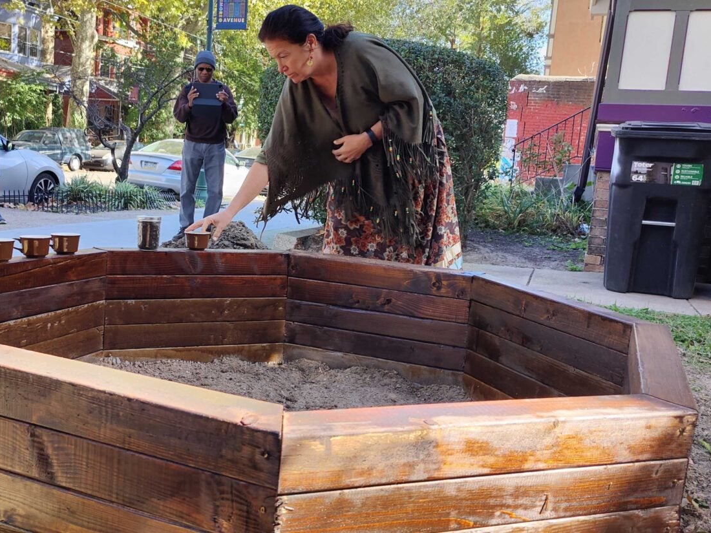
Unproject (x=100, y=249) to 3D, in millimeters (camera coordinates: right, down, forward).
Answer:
(-1057, -73, 3062)

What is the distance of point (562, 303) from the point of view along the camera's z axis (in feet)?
8.78

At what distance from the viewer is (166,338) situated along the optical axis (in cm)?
324

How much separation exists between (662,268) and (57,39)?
128ft

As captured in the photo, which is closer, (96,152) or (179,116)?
(179,116)

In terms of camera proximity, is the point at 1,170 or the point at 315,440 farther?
the point at 1,170

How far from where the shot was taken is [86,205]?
11.1 m

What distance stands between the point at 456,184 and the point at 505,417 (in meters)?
6.37

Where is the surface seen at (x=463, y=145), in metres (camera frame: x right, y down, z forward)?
(1.08, -1.23, 7.76)

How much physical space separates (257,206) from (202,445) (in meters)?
10.9

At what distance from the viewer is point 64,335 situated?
2858 mm

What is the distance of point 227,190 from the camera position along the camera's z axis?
1507 cm

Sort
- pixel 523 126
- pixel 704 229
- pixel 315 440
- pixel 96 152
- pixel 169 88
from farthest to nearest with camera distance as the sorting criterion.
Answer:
pixel 96 152, pixel 523 126, pixel 169 88, pixel 704 229, pixel 315 440

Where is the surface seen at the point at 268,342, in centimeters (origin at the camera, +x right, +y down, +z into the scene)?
(-40, 34, 342)

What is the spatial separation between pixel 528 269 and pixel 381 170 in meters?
4.24

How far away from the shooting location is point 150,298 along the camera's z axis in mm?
3168

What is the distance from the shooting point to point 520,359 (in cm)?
285

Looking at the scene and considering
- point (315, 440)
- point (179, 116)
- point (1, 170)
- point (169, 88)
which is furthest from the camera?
point (169, 88)

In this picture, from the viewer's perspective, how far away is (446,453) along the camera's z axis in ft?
5.12

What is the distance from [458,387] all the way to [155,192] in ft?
34.2

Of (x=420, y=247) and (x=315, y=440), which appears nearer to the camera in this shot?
(x=315, y=440)

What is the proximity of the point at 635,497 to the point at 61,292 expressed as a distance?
2.07 metres

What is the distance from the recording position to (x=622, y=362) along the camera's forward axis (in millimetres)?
2407
